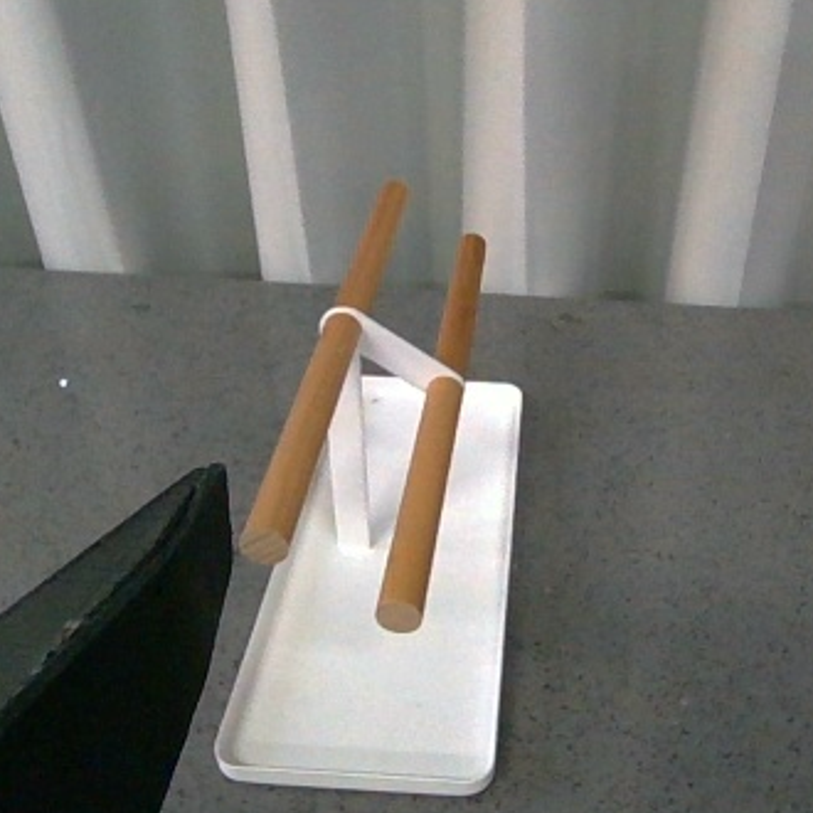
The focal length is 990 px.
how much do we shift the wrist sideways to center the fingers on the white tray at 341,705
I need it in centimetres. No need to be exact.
9 centimetres to the left.
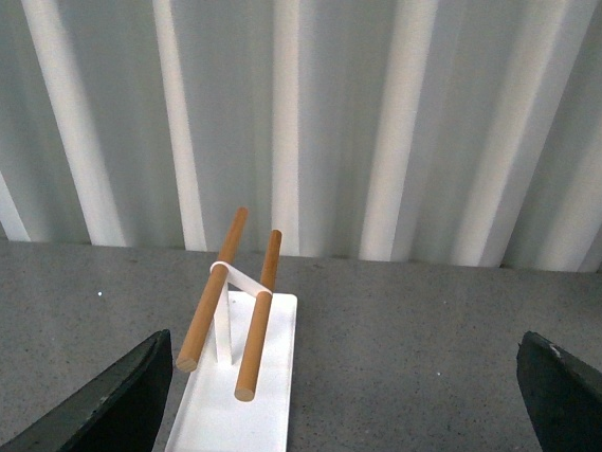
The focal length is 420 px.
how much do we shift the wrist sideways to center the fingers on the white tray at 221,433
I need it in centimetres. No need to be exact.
9 centimetres to the left.
